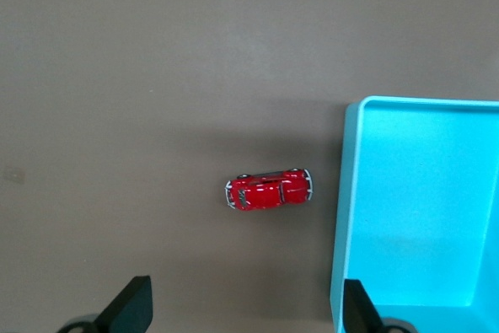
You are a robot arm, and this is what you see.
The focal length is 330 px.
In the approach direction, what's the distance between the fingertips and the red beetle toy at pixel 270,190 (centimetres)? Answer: 26 cm.
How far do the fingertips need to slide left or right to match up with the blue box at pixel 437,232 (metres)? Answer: Right by 0.25 m.
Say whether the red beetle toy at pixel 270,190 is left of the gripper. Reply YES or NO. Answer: NO.
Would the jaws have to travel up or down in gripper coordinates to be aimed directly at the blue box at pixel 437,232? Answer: Down.
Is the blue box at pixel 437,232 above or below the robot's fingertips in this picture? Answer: Above.
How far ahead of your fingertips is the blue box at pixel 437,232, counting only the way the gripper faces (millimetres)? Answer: 296 mm.
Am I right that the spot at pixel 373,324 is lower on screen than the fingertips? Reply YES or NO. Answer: YES.
